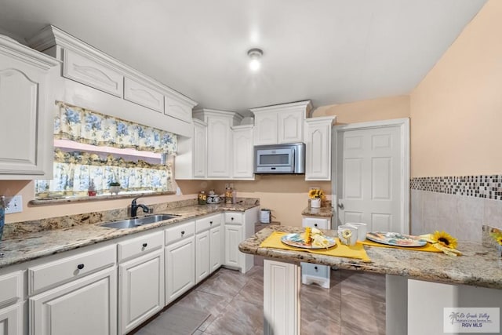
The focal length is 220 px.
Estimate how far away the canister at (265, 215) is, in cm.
323.0
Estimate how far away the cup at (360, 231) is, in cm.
113.8
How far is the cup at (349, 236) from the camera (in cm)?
108.5
